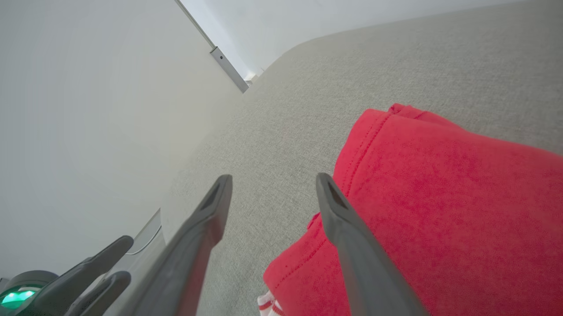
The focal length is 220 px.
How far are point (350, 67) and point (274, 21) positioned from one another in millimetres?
527

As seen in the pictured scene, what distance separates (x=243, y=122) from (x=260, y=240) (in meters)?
0.258

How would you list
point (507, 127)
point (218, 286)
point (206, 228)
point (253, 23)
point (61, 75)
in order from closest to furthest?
point (206, 228) → point (507, 127) → point (218, 286) → point (61, 75) → point (253, 23)

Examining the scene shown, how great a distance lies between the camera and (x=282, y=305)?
0.400 feet

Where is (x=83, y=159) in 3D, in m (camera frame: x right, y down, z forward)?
(-0.569, 0.004, 0.607)

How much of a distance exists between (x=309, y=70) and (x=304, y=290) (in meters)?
0.329

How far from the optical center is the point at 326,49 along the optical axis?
15.01 inches

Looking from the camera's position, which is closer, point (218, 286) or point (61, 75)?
point (218, 286)

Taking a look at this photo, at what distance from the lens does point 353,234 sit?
0.072 m

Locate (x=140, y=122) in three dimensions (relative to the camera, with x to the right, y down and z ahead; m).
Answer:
(-0.431, -0.109, 0.667)

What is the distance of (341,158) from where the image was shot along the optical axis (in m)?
0.147

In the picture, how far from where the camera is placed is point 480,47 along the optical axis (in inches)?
6.96

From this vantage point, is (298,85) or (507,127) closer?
(507,127)

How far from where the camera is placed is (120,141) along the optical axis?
2.116 ft

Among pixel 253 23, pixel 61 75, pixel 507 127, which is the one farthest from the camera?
pixel 253 23

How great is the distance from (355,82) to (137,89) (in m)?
0.658

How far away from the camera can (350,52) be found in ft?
1.036

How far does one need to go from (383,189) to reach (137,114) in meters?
0.744

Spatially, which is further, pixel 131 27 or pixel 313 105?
pixel 131 27

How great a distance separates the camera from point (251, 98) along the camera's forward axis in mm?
472

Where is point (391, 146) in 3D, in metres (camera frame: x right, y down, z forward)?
(0.066, -0.007, 0.131)

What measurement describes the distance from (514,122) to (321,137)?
0.140m

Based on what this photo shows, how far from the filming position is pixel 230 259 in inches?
8.37
